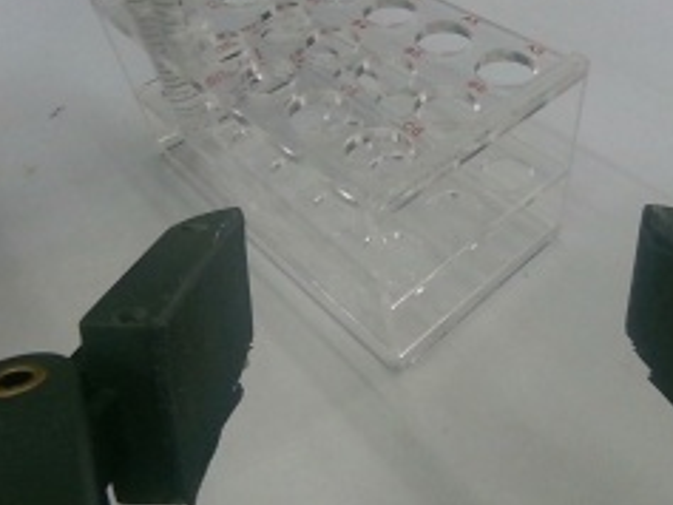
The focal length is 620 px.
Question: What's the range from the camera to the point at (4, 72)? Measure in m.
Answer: 0.338

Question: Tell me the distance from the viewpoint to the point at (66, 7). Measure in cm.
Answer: 37.6

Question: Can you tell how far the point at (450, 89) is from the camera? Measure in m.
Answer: 0.165

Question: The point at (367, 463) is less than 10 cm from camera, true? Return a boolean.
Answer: false

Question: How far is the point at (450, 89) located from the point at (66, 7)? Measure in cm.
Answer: 29.9

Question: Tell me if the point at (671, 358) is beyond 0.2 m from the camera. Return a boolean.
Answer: false

